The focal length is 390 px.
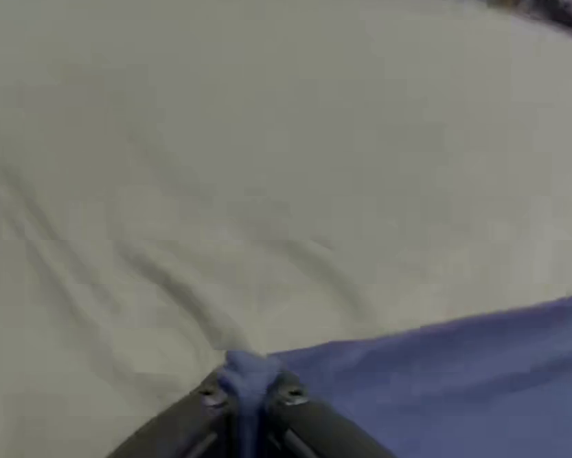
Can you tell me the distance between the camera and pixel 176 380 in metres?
0.18

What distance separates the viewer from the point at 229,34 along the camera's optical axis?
1.588 ft

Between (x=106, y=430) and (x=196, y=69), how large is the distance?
1.208ft

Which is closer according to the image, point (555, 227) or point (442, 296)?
point (442, 296)

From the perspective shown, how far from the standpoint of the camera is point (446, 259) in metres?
0.26

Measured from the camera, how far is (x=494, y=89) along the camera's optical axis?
1.584ft

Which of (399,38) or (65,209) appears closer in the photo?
(65,209)

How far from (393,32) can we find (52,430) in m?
0.67

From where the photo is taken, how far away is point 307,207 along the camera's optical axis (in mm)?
278

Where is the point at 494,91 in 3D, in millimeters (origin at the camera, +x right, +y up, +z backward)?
(293, 183, -476)

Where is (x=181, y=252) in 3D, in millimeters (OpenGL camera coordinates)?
(-64, -15, -235)

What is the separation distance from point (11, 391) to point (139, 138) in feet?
0.72

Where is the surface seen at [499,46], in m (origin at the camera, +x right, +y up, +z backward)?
(0.427, 0.343, -0.642)

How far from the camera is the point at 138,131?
0.31 meters

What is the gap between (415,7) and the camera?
2.397 ft

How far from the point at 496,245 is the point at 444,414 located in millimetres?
156

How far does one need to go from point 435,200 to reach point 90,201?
0.861 feet

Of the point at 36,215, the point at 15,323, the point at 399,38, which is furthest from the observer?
the point at 399,38

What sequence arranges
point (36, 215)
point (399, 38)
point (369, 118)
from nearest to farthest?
point (36, 215) < point (369, 118) < point (399, 38)

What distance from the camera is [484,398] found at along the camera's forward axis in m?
0.18

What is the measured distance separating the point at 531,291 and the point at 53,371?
1.019ft

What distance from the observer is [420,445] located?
16.1 cm

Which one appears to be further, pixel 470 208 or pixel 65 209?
pixel 470 208
